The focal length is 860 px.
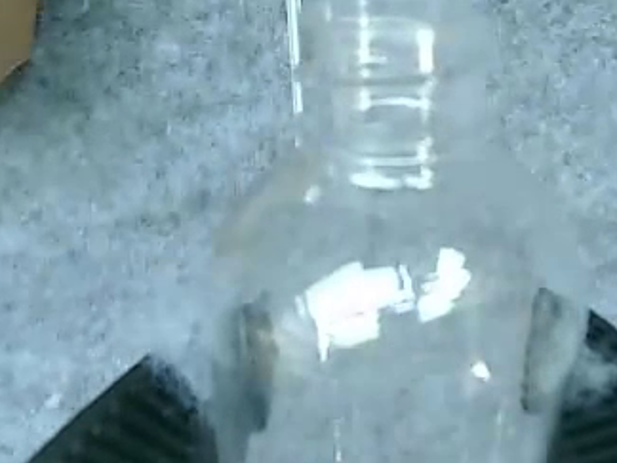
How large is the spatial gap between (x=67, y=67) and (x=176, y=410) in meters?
0.11

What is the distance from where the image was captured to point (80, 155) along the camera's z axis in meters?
0.21

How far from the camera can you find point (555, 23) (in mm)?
182

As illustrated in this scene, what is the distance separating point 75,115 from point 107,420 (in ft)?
0.37

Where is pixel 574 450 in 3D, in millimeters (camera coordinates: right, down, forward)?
(31, 25, 100)

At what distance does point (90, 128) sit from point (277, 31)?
51 millimetres

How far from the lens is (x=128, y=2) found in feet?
0.62

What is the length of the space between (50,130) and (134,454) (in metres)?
0.12

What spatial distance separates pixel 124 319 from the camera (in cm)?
22.8

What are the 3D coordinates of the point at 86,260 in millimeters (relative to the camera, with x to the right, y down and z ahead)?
(-56, 7, 220)

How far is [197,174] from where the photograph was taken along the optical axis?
0.21 meters

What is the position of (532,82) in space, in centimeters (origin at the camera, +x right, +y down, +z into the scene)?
(5.0, -3.3, 18.9)

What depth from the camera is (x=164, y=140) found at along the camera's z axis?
0.668 ft

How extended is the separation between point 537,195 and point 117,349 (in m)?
0.12

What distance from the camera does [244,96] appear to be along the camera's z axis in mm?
197

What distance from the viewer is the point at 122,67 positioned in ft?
0.64

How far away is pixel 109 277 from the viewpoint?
0.22m

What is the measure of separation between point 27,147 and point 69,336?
0.177 feet
